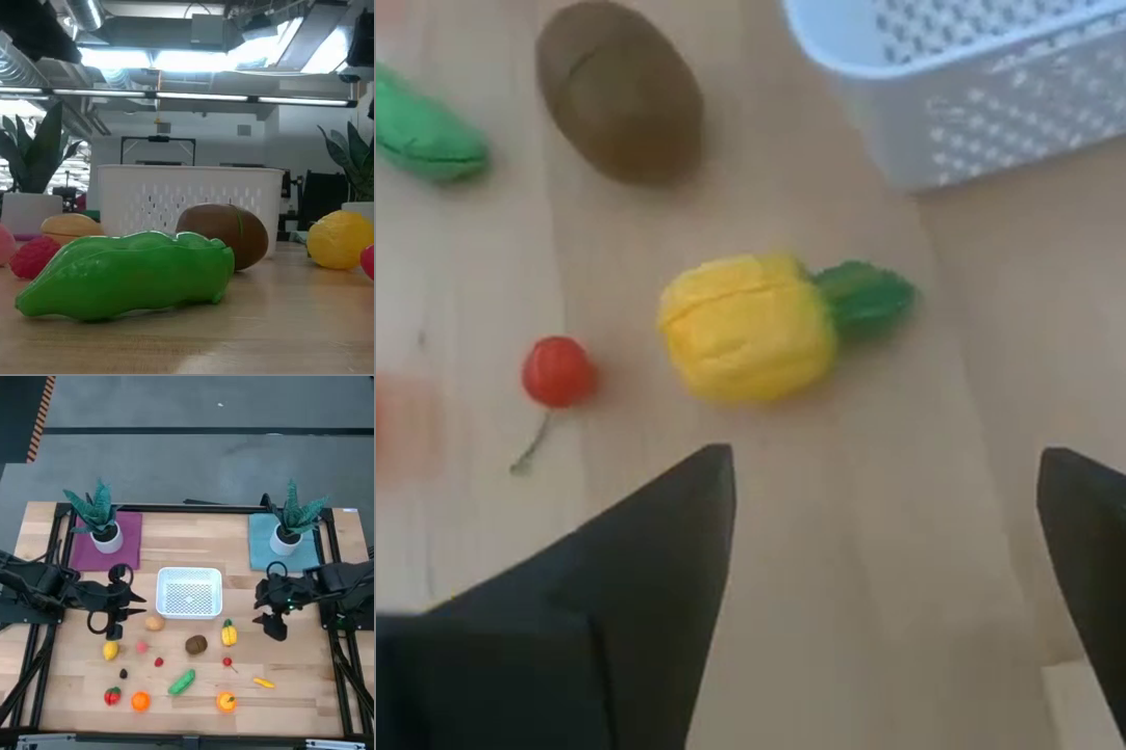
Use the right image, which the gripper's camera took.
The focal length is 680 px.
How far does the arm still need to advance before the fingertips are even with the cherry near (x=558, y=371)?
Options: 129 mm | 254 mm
129 mm
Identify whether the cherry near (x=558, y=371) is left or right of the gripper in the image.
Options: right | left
left
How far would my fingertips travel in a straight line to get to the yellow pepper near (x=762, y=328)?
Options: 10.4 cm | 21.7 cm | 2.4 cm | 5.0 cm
10.4 cm
